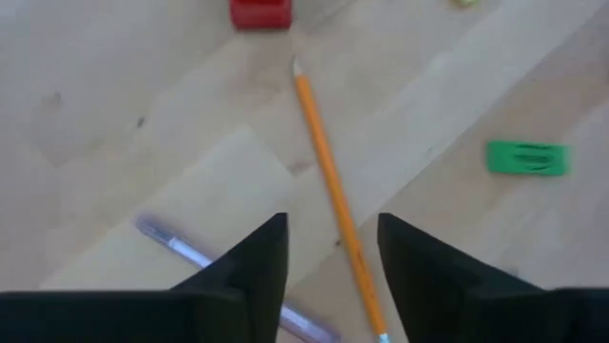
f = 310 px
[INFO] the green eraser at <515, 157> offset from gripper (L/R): Right 11.9 centimetres.
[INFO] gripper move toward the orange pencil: Left 1.3 centimetres, up 4.1 centimetres, forward 10.0 centimetres.
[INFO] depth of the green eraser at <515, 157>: 18.9 centimetres.
